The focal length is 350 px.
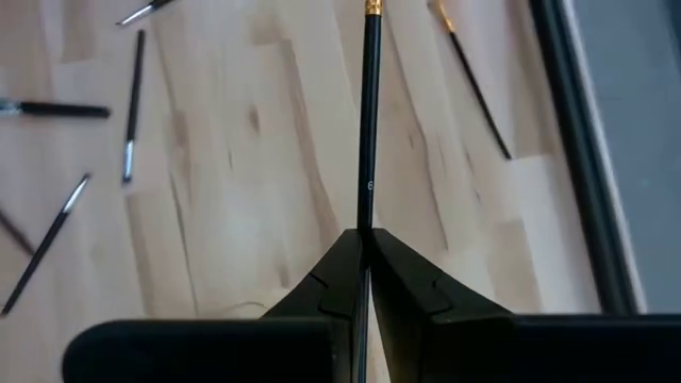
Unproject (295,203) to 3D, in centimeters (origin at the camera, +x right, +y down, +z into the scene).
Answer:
(-4.0, 1.1, 31.3)

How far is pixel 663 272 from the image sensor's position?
12.26 inches

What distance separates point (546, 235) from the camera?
317mm

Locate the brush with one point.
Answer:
(370, 117)

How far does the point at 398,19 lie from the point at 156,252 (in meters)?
0.307

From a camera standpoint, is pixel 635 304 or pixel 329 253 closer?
pixel 329 253

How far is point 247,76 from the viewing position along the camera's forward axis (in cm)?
31.8

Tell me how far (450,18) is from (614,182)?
211 mm

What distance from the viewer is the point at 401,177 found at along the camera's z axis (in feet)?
1.039

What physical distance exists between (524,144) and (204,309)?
1.070ft

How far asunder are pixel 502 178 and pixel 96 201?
1.210 ft

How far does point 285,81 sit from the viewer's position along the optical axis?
1.046 ft

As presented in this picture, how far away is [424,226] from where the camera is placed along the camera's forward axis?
0.315m

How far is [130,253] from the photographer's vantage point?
307 millimetres

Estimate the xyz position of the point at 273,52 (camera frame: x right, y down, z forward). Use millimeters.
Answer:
(-61, -128, 320)

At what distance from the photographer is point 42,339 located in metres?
0.301
